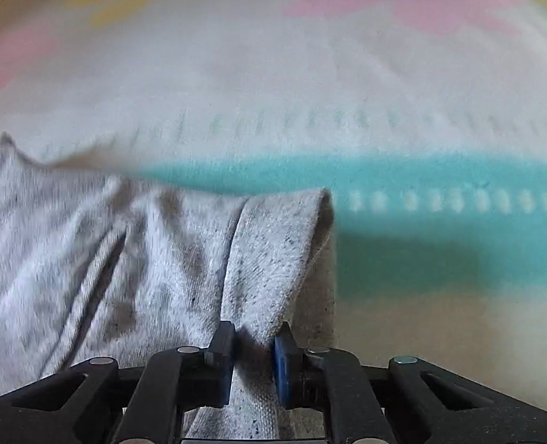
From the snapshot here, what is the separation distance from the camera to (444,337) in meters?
0.237

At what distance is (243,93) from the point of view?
1.296ft

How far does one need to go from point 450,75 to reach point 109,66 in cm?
41.6

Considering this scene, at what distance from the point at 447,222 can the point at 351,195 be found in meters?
0.080

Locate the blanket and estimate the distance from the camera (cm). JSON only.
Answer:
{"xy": [363, 71], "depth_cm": 40.2}

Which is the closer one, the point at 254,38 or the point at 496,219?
the point at 496,219

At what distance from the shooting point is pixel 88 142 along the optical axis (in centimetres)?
38.1

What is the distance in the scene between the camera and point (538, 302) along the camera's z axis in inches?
9.38

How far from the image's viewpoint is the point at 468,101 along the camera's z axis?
365 mm

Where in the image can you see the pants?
(267, 258)

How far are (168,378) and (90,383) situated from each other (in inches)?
0.69

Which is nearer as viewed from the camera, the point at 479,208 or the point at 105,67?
the point at 479,208

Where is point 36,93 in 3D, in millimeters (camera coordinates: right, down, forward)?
(-318, -181, 457)

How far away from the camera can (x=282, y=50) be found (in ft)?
1.440

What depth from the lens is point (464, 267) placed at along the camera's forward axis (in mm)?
264

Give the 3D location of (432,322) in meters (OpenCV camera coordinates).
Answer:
(0.105, 0.064, 0.244)

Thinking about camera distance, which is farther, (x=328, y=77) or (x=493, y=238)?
(x=328, y=77)

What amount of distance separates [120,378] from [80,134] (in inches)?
14.83

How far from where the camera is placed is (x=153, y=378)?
3.13 inches
